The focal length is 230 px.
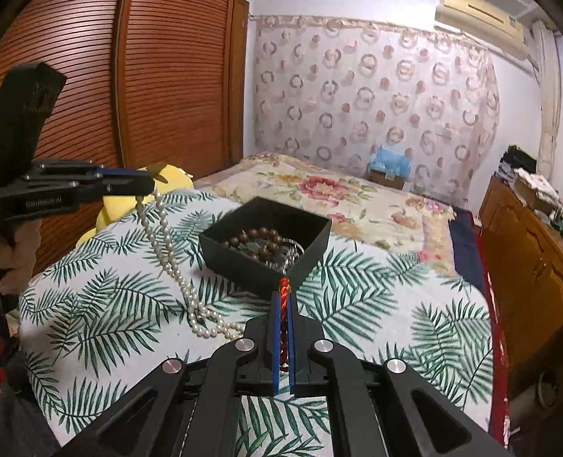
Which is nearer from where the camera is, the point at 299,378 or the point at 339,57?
the point at 299,378

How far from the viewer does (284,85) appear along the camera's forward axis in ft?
6.29

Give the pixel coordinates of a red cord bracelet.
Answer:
[284,289]

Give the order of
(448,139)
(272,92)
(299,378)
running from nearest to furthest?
(299,378) → (448,139) → (272,92)

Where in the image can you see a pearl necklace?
(179, 278)

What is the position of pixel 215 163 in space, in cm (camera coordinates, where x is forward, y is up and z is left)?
(136.8, 40.6, 40.6)

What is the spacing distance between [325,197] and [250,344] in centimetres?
112.1

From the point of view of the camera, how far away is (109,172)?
134 mm

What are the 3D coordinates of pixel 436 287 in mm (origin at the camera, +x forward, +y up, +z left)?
(278, -83, -227)

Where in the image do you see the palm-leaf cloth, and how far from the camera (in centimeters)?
(379, 308), 25.4 centimeters

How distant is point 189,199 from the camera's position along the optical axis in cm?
47.4

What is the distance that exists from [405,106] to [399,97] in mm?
101

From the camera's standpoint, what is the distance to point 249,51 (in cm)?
181.8

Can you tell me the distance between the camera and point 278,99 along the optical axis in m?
2.01

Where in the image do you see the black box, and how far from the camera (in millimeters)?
(315, 248), 285 millimeters

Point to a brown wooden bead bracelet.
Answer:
(260, 240)

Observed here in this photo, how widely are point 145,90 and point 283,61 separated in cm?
155.4

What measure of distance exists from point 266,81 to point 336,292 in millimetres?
2289

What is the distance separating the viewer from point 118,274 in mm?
280

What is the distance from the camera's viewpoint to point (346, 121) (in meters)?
1.86

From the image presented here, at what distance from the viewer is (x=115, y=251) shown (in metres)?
0.32

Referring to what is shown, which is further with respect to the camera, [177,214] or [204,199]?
[204,199]
